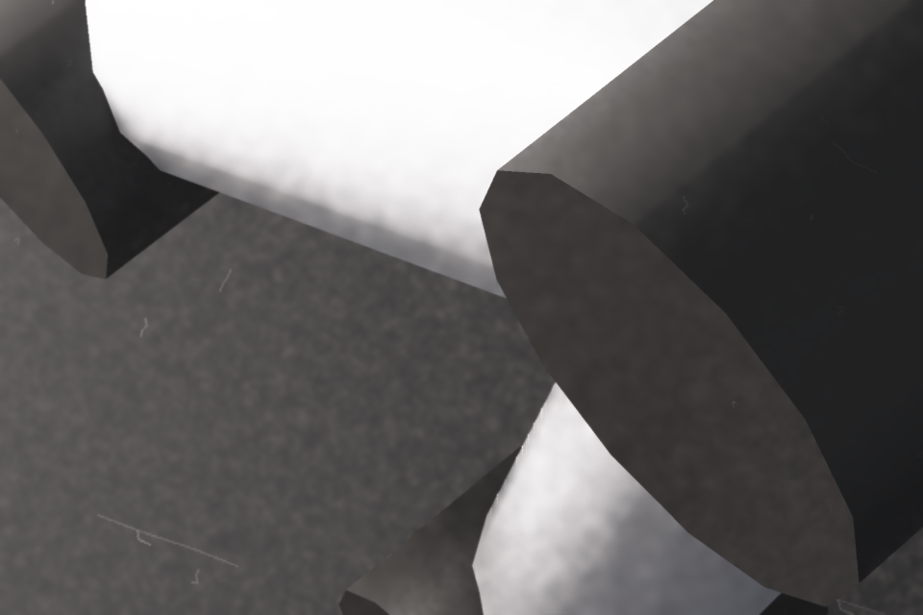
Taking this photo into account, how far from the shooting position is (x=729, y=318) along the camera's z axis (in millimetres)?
414

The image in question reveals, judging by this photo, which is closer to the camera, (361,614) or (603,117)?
(603,117)

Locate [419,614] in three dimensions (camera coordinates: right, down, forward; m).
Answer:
(-0.010, 0.076, 0.712)

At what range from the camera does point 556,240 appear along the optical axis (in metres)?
0.45

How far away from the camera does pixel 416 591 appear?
0.72m

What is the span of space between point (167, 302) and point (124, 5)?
0.33 m

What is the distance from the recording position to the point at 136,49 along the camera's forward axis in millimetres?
619

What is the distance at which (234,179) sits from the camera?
0.60 m

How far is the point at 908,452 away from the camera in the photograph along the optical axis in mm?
428

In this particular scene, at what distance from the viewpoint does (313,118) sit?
555 mm

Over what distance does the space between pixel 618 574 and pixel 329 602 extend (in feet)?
1.03

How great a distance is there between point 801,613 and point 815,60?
0.33m

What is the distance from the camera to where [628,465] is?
0.49m

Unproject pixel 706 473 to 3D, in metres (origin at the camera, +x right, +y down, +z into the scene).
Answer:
(0.039, 0.027, 0.464)

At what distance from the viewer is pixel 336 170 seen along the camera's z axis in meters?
0.55

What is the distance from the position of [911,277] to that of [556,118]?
0.09 meters

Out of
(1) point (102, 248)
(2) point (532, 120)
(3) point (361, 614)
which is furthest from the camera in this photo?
(3) point (361, 614)

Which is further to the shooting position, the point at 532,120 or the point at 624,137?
the point at 532,120

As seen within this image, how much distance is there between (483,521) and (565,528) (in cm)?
12.8

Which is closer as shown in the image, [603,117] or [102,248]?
[603,117]

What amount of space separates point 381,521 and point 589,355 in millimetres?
444

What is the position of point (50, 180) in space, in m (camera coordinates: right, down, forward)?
(-0.093, -0.029, 0.656)

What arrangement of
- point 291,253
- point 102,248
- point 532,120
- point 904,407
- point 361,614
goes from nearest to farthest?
point 904,407
point 532,120
point 102,248
point 361,614
point 291,253
